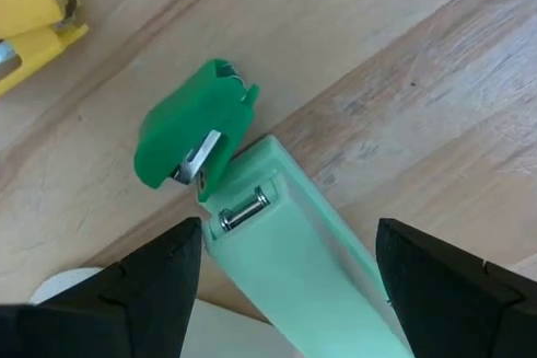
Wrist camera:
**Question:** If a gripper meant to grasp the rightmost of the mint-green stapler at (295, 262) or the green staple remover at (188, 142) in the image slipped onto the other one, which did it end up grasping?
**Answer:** the green staple remover

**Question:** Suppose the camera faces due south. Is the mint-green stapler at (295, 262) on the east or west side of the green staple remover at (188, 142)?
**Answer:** west

